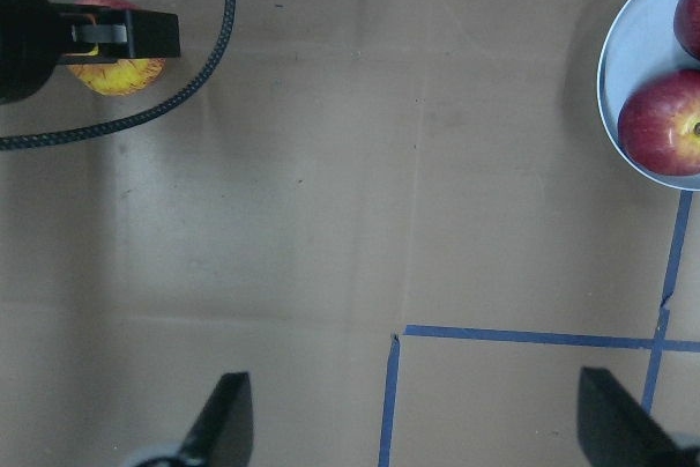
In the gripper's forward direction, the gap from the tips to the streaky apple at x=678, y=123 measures 22.8 cm.
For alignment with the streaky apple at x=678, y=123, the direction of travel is right.
